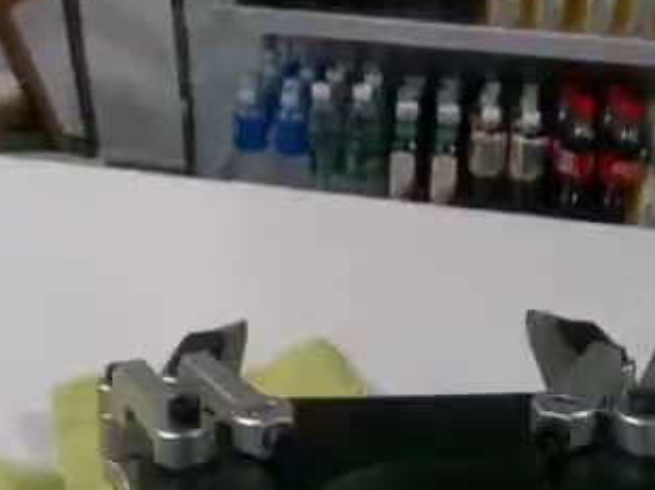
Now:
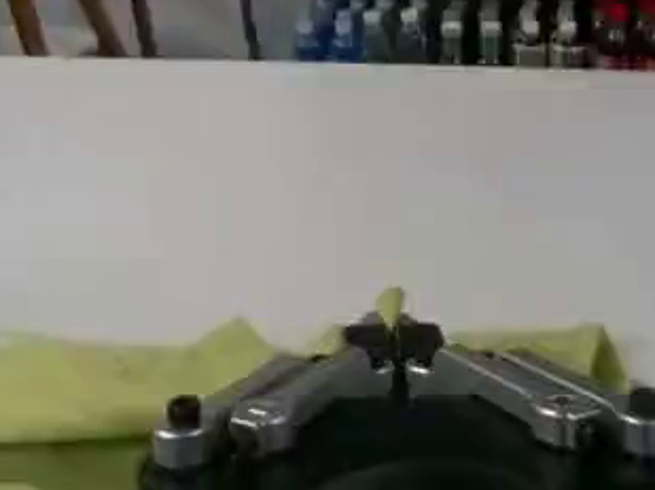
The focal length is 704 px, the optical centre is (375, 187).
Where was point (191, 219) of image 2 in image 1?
[2, 448]
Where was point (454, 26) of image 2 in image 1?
[410, 107]
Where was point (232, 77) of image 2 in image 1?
[120, 194]
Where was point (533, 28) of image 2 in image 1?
[494, 115]
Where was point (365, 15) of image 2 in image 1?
[314, 88]
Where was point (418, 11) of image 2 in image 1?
[372, 87]
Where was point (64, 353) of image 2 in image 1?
out of view
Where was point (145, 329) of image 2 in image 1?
out of view
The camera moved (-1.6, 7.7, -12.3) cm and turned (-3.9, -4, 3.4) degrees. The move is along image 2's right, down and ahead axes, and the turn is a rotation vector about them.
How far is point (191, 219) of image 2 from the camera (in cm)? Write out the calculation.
Same point in image 1: (2, 448)
Lens distortion: small
With the camera's turn undone = (2, 448) rotated by (3.9, 4, -3.4) degrees = (84, 406)
Shift in y = 406 − 219 = 187 px
Pixels from centre = 406 − 187 = 219 px
Depth = (focal length × move down − pixels from centre × move ahead) / shift = (704 × 7.7 − 219 × (-12.3)) / 187 = (5420.8 − (-2693.7)) / 187 = 8114.5 / 187 = 43.4 cm
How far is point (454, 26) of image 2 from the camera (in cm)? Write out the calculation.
Same point in image 1: (410, 107)
Lens distortion: small
With the camera's turn undone = (410, 107) rotated by (3.9, 4, -3.4) degrees = (454, 54)
Shift in y = 54 − 26 = 28 px
Pixels from centre = 54 − 187 = -133 px
Depth = (focal length × move down − pixels from centre × move ahead) / shift = (704 × 7.7 − (-133) × (-12.3)) / 28 = (5420.8 − 1635.9) / 28 = 3784.9 / 28 = 135.2 cm
